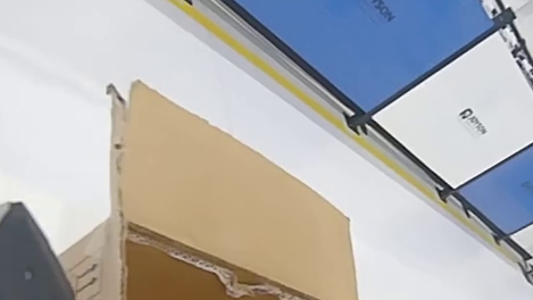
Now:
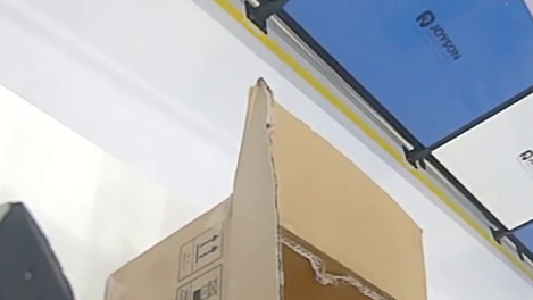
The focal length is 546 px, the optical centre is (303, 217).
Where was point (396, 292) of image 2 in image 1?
[321, 293]
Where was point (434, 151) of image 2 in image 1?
[375, 116]
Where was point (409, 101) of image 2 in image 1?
[347, 66]
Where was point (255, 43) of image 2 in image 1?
[180, 15]
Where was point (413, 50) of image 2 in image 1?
[345, 14]
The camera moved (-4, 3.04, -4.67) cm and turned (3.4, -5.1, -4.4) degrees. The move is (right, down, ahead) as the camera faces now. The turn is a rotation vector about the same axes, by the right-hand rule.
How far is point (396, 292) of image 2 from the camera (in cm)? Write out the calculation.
Same point in image 1: (321, 293)
Lens distortion: small
Corrected for the turn = (321, 293) rotated by (-3.4, 5.1, 4.4) degrees = (363, 330)
Parallax in y = 330 - 292 = 38 px
Pixels from centre = 330 - 217 = 113 px
Depth = (focal length * move down - pixels from centre * move ahead) / parallax = (546 * 3.04 - 113 * (-4.67)) / 38 = (1659.84 - (-527.71)) / 38 = 2187.55 / 38 = 57.6 cm
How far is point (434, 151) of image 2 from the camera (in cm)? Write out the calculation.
Same point in image 1: (375, 116)
Lens distortion: small
Corrected for the turn = (375, 116) rotated by (-3.4, 5.1, 4.4) degrees = (431, 156)
Parallax in y = 156 - 151 = 5 px, too small to triangulate
Estimated depth ≈ 350.0 cm
